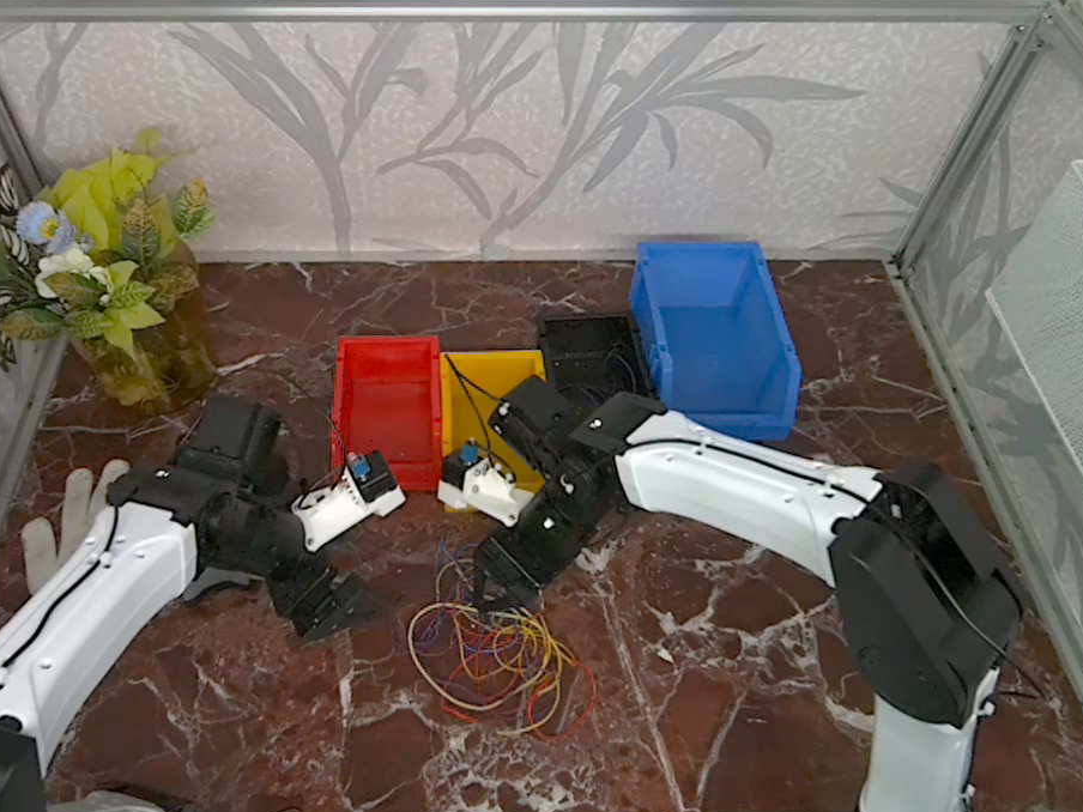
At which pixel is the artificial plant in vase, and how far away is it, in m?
(95, 258), 0.914 m
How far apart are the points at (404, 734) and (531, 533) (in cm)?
24.2
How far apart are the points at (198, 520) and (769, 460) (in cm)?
38.0
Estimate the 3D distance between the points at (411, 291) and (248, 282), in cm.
22.5
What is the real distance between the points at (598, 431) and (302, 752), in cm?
43.1
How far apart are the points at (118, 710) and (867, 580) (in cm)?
70.0
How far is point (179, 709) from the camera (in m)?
0.850
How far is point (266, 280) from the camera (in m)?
1.215
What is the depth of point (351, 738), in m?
0.830
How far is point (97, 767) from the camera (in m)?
0.814
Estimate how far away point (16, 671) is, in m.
0.458
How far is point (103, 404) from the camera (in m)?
1.080
